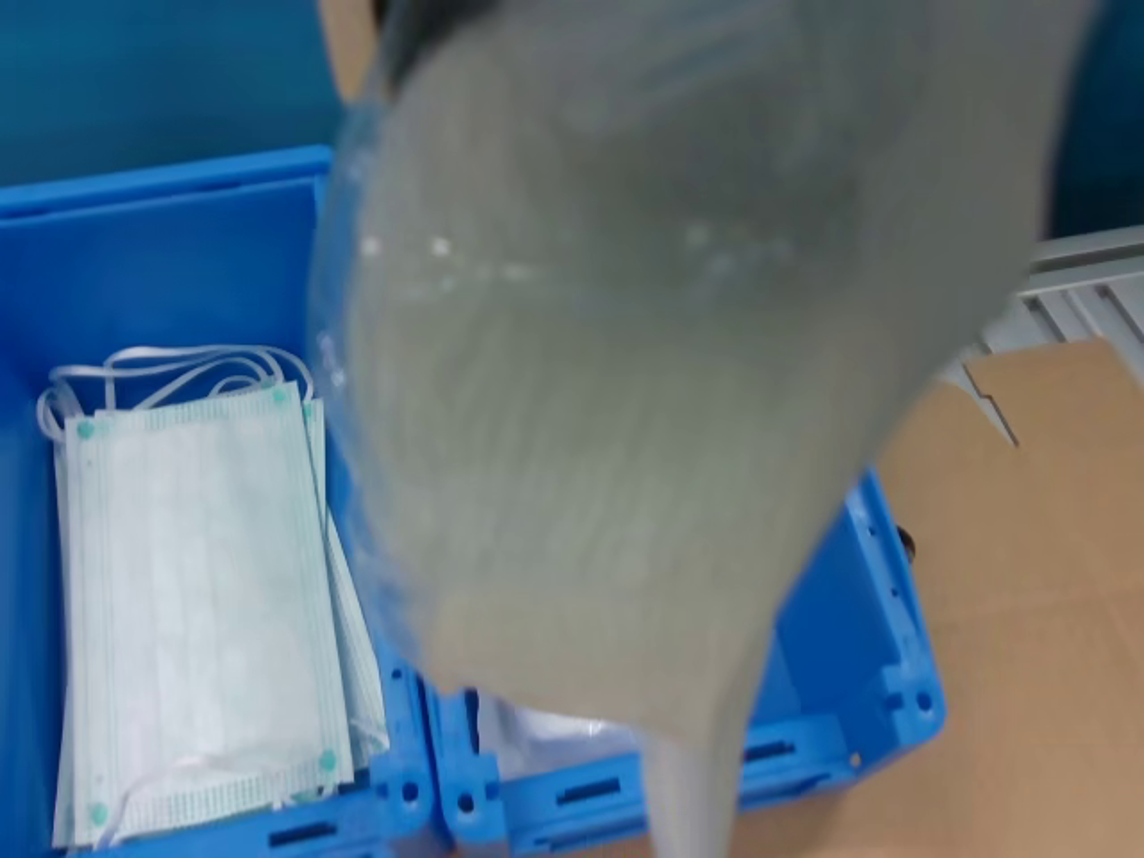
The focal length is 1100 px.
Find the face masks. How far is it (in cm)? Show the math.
Location: (197, 588)
Edges: (63, 600), (352, 589)
Span in pixels = sqrt((352 - 63)^2 + (600 - 589)^2) = 289 px
Physical span: about 10.9 cm
Depth = focal length * physical span / span in pixels = 1100 * 10.9 / 289 = 41.5 cm
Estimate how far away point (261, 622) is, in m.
0.43
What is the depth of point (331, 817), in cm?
35.5
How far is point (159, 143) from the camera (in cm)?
55.0
